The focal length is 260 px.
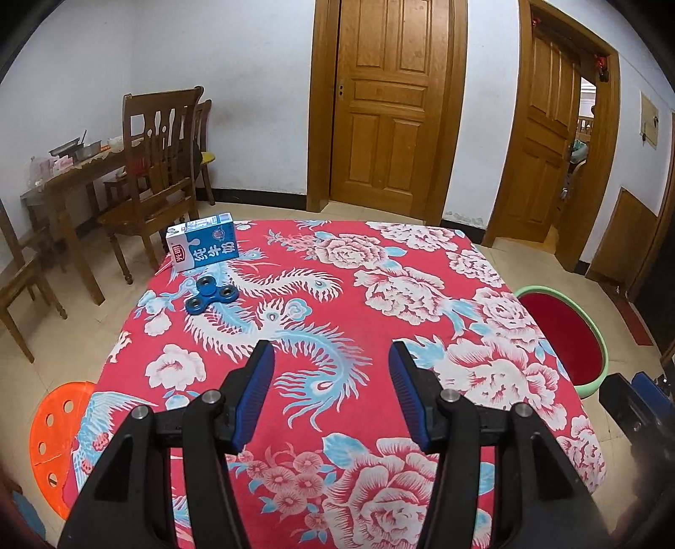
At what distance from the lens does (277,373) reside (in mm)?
237

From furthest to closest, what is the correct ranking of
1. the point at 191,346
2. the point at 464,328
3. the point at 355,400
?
the point at 464,328 > the point at 191,346 > the point at 355,400

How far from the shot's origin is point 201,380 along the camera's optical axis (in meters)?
0.22

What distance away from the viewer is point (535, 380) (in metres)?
0.22

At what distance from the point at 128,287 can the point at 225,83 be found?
1.61 m

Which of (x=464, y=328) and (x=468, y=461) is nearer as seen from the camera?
(x=468, y=461)

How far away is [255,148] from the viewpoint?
173.7cm

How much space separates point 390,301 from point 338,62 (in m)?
1.98

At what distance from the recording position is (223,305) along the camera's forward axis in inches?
12.08

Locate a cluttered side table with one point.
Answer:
(63, 182)

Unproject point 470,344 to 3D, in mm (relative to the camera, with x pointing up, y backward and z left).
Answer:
(-77, -271, -160)

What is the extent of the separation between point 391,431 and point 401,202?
1938 mm

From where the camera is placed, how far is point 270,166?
1801 mm

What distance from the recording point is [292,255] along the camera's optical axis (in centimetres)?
40.6

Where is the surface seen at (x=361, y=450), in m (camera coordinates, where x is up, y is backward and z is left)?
(-0.140, -0.178, -0.022)

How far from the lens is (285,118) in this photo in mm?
1549

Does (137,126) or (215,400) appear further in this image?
(137,126)

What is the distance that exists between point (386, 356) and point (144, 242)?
107.9cm
